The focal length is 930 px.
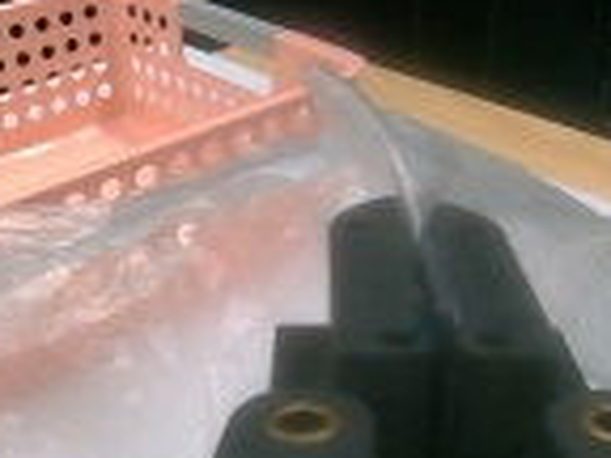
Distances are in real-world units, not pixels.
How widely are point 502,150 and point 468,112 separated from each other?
0.211 ft

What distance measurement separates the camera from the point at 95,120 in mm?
551

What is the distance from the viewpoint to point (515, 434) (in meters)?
0.078

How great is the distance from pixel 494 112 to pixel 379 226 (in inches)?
19.75

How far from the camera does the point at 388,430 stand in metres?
0.080

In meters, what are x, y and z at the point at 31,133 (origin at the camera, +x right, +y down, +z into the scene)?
(-0.154, -0.054, 0.527)

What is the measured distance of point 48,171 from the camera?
0.507 metres

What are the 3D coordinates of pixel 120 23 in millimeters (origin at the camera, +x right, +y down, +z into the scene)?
(-105, -118, 534)

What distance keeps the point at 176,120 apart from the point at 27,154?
0.282ft

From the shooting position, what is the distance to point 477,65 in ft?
5.386

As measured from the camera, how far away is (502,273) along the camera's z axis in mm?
93

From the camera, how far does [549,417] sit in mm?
72

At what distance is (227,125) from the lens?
361mm

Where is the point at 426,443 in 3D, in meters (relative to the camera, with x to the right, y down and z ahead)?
(0.011, 0.019, 0.081)

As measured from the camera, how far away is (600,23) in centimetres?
164.3
